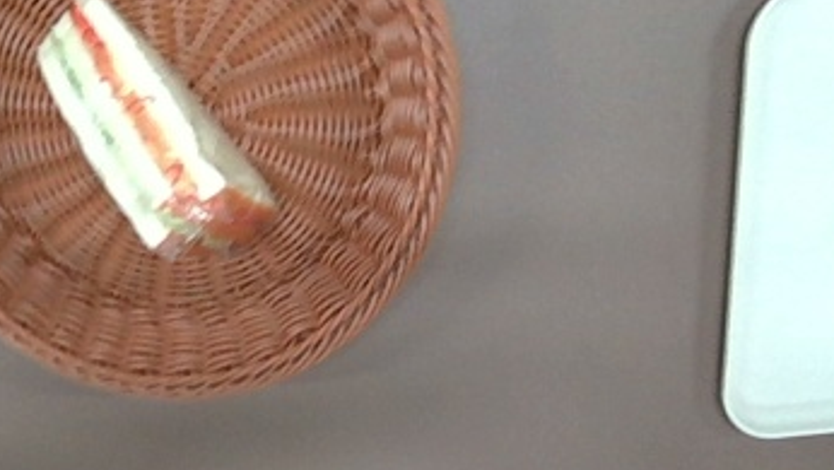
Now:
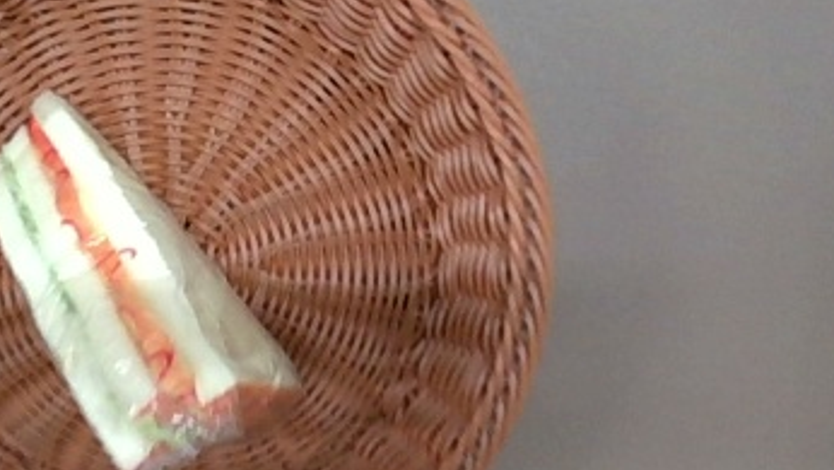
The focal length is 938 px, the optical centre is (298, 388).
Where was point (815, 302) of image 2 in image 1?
[676, 144]
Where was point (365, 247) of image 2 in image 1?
[324, 103]
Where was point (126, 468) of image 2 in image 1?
[152, 244]
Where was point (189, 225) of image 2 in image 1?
[192, 86]
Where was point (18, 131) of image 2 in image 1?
[63, 15]
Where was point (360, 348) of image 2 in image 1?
[323, 181]
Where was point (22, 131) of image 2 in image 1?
[67, 15]
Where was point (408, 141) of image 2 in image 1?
[356, 19]
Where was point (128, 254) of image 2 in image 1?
[149, 100]
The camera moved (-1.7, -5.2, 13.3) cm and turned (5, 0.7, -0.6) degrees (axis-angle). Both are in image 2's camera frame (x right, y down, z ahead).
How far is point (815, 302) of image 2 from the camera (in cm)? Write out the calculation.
Match in image 1: (676, 144)
Lens distortion: small
Corrected for the turn = (676, 144) rotated by (-5, -0.7, 0.6) degrees = (658, 234)
Shift in x = 658 - 815 = -157 px
Pixels from centre = 658 - 298 = 360 px
Depth = (focal length * move right - pixels from centre * move ahead) / shift = (938 * (-1.7) - 360 * 13.3) / (-157) = (-1594.6 - 4788) / (-157) = -6382.6 / (-157) = 40.7 cm
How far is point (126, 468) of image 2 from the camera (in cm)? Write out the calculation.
Match in image 1: (152, 244)
Lens distortion: small
Corrected for the turn = (152, 244) rotated by (-5, -0.7, 0.6) degrees = (143, 325)
Shift in y = 325 - 468 = -143 px
Pixels from centre = 325 - 388 = -63 px
Depth = (focal length * move down - pixels from centre * move ahead) / shift = (938 * (-5.2) - (-63) * 13.3) / (-143) = (-4877.6 - (-837.9)) / (-143) = -4039.7 / (-143) = 28.2 cm
